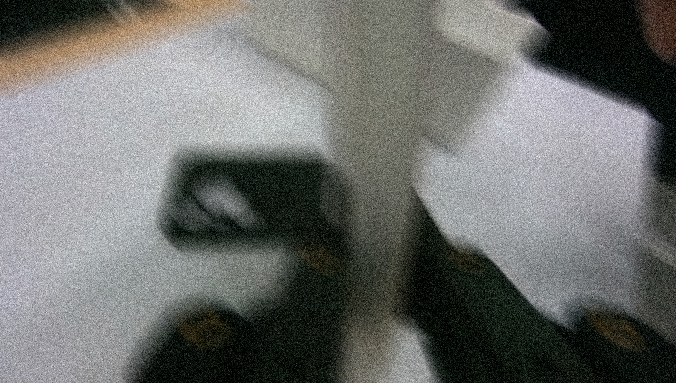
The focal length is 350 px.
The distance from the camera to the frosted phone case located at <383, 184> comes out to 67 mm.
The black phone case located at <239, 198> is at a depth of 238 mm.
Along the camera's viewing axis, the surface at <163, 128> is 288 mm out.
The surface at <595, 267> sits 251 mm from the camera.
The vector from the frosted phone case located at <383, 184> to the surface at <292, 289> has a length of 27 mm.
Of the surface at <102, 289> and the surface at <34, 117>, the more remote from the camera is the surface at <34, 117>.
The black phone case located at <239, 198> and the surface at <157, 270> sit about 67 mm from each other.
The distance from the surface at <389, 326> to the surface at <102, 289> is 187 mm.
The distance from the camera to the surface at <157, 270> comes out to 209 mm.
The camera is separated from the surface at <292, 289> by 66 mm.
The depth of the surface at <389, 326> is 86 mm.
